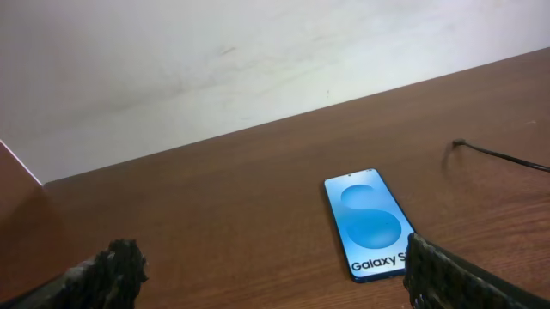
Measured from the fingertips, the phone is twenty-four centimetres away.
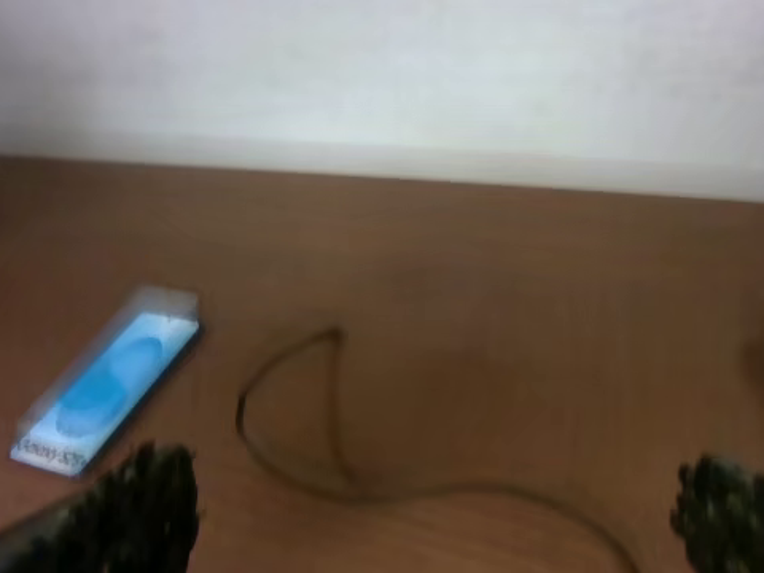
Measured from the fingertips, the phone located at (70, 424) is forty-three centimetres away.
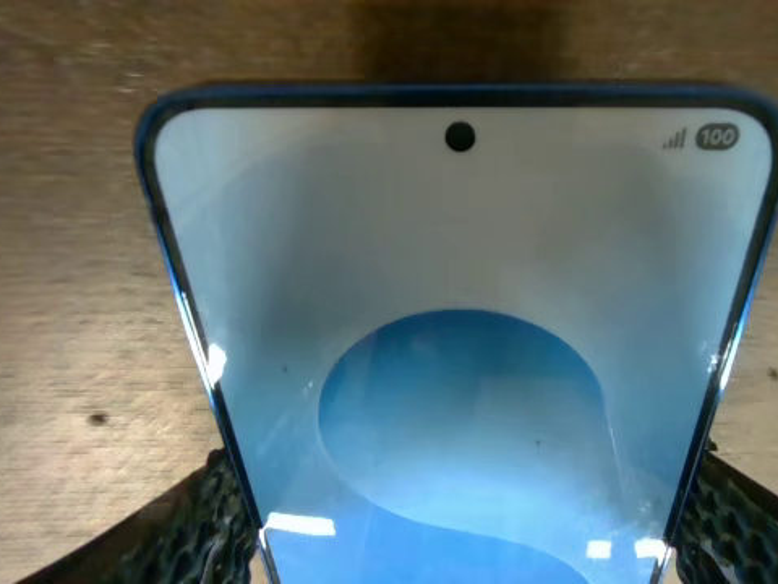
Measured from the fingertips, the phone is five centimetres away.
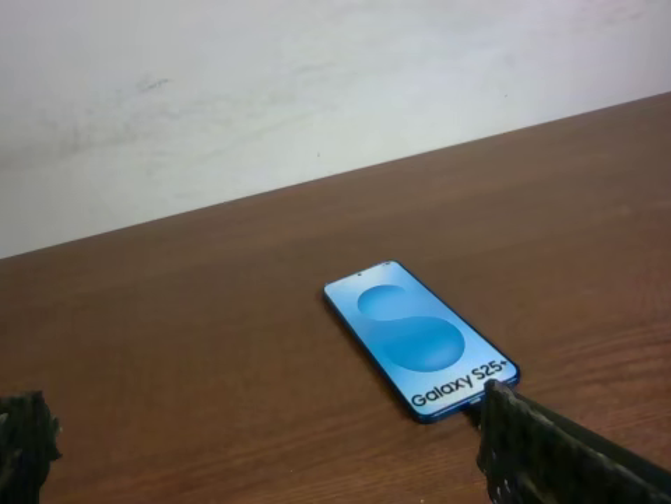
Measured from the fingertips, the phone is twenty-four centimetres away.
